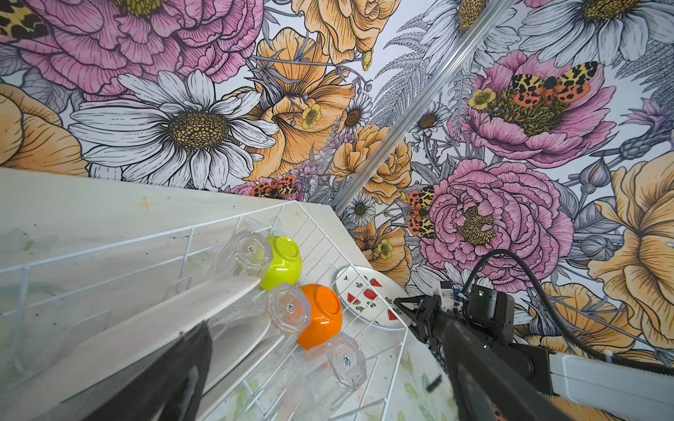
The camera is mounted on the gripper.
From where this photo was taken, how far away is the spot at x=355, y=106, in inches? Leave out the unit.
26
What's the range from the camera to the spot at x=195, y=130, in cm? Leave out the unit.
46
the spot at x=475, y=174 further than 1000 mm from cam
no
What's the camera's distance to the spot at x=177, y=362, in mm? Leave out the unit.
75
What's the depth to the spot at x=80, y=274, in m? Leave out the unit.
0.30
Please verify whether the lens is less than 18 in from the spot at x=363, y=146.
no
